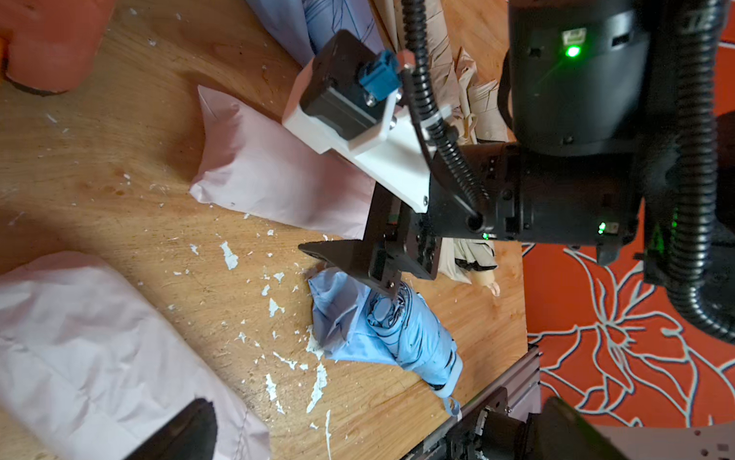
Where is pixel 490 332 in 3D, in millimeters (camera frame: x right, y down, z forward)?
(214, 165, 562)

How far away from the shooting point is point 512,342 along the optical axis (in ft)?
2.067

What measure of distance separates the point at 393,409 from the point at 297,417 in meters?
0.131

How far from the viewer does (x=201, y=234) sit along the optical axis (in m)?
0.234

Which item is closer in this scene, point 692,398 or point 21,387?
point 21,387

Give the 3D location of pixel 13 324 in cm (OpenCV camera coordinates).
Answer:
(-13.6, 3.4, 13.0)

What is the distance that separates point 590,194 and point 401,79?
9.7 centimetres

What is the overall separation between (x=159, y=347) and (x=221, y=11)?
225mm

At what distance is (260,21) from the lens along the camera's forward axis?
272mm

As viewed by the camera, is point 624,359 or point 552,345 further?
point 552,345

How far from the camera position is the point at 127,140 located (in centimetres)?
20.5

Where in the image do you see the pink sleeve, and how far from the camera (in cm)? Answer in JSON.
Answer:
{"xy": [272, 172], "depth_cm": 22.2}

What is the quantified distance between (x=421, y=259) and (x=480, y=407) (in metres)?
0.430

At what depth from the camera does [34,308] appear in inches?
5.33

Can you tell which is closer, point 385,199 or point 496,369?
point 385,199

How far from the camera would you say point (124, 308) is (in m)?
0.167

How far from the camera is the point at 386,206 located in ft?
0.632

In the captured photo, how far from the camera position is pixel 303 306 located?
29.1cm
